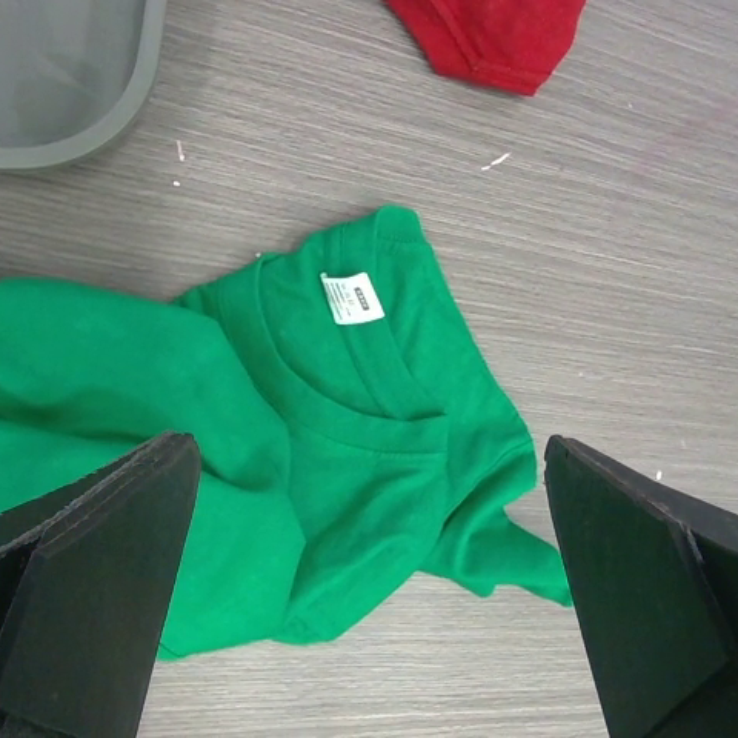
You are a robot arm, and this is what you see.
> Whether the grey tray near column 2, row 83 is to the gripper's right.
no
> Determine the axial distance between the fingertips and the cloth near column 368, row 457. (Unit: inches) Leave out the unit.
3.8
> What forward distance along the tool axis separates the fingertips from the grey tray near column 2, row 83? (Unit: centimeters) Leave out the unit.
21.3
